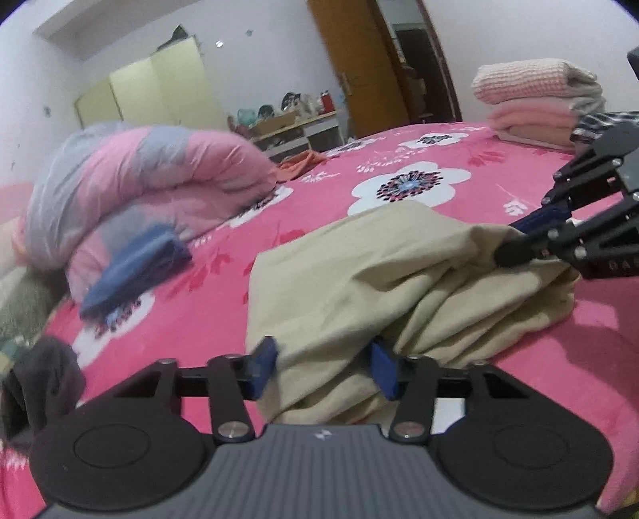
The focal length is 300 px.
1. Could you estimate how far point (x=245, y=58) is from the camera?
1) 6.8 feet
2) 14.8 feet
1)
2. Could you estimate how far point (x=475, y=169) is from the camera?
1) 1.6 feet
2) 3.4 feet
1)
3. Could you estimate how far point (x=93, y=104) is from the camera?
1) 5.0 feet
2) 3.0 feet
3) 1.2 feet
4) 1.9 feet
1)
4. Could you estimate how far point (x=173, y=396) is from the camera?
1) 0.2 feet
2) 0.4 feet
1)
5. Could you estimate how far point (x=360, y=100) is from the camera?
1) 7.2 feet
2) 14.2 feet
1)
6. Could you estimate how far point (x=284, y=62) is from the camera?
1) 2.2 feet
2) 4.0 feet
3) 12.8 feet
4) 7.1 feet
4)
